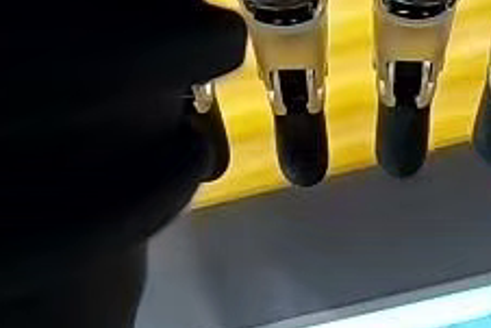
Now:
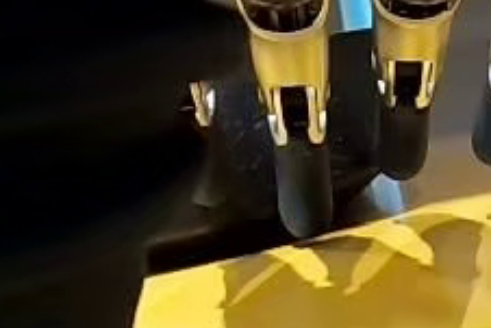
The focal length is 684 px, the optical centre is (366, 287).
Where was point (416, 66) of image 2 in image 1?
on the gripper
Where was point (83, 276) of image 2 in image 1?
on the gripper
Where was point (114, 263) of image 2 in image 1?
on the gripper
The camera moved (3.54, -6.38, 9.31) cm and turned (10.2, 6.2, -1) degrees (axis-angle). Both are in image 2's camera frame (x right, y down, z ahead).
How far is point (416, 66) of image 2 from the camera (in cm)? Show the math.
Match in image 1: it moves with the camera, so can't triangulate
Depth ≈ 16.1 cm
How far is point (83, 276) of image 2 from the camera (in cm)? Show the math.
Match in image 1: it moves with the camera, so can't triangulate
Depth ≈ 5.9 cm
